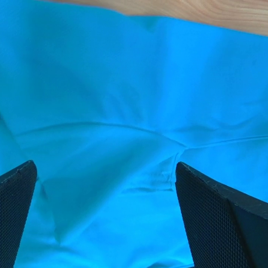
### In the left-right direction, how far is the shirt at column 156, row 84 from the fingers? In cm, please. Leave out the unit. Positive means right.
4.7

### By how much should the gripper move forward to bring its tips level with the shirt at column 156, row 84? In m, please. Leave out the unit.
0.105

